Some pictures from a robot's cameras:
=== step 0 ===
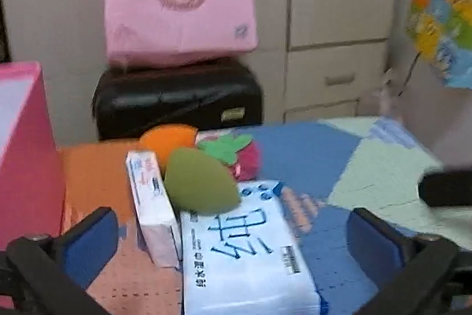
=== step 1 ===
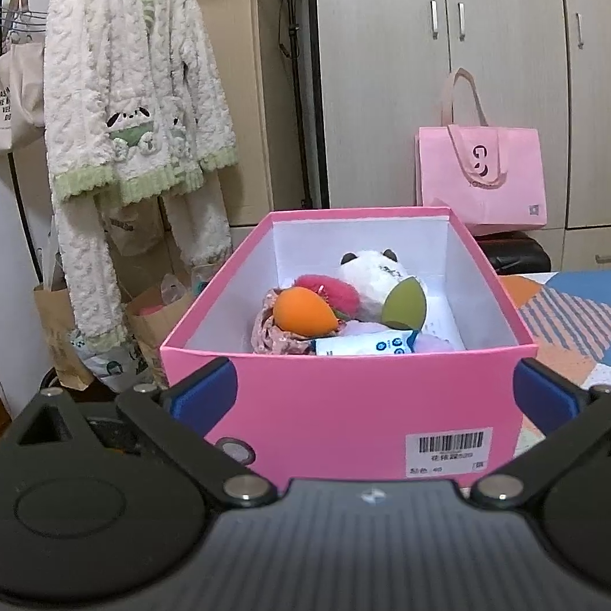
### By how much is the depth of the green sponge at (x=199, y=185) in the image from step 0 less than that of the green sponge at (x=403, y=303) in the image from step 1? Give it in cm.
10.2

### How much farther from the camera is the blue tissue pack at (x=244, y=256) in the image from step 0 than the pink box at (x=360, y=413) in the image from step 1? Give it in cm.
4.0

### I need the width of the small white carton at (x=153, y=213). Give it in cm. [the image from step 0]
2.3

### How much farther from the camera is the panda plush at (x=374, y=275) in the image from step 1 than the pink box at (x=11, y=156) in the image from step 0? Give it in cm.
22.1

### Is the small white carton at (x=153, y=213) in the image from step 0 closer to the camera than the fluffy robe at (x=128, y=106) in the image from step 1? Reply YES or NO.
YES.

